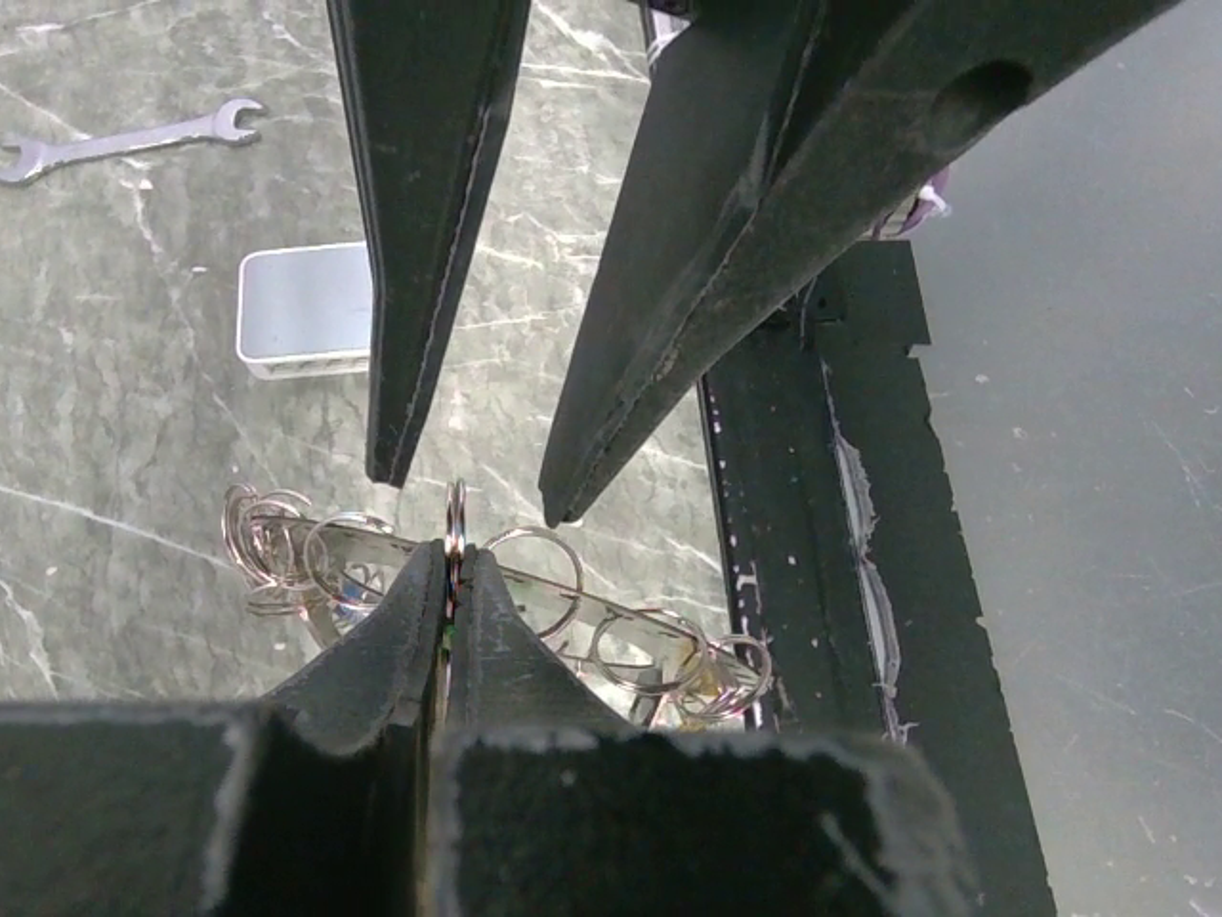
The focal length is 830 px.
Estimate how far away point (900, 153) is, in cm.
7.9
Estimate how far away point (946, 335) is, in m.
0.445
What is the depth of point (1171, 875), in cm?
35.8
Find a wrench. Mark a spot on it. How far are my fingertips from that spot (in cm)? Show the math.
Where the fingertips would meet: pixel (460, 560), depth ≈ 14.9 cm
Wrench: pixel (42, 157), depth ≈ 51.6 cm
Forward = object depth - fingertip depth = 51.6 - 14.9 = 36.7 cm
Right of the fingertips ≈ -27.9 cm
Down from the fingertips ≈ -21.1 cm
Straight-line distance = √(forward² + right² + down²) = √(36.7² + (-27.9)² + (-21.1)²) = 50.7 cm
